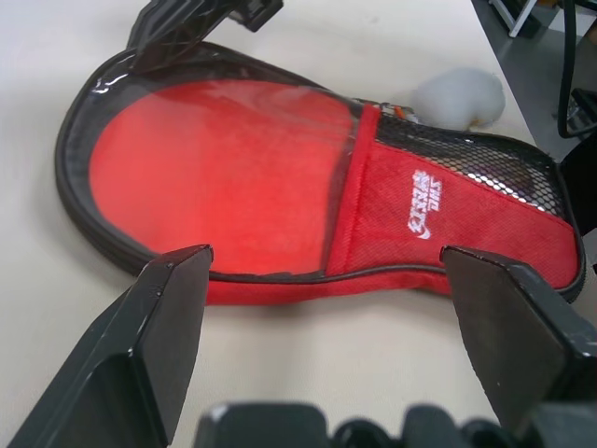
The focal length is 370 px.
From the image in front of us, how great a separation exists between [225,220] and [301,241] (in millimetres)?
36

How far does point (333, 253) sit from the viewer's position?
162mm

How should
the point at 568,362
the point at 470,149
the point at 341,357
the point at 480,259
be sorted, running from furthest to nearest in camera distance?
the point at 470,149, the point at 341,357, the point at 480,259, the point at 568,362

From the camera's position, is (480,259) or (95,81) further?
(95,81)

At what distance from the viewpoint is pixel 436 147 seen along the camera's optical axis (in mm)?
214

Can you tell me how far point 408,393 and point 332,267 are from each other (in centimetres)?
5.7

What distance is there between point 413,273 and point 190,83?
0.168m

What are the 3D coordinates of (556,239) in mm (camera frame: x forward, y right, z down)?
(187, 135, 7)

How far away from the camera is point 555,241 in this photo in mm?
187

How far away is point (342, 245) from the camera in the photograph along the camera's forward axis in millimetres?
164

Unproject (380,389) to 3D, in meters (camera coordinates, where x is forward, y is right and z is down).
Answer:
(0.142, 0.033, 0.064)

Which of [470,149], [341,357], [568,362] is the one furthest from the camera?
[470,149]

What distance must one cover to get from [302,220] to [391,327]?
0.062 metres

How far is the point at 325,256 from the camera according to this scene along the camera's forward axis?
0.538ft

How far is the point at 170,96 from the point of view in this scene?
0.210 meters

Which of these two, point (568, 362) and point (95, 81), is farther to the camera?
point (95, 81)

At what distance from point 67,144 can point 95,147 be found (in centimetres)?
1.2

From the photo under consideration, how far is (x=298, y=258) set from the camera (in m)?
0.162

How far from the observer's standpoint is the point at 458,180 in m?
0.195

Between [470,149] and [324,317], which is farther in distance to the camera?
[470,149]

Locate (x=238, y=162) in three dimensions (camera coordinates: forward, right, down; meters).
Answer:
(0.194, -0.030, -0.033)

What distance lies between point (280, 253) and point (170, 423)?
0.099 m

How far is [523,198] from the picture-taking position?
19.8 centimetres
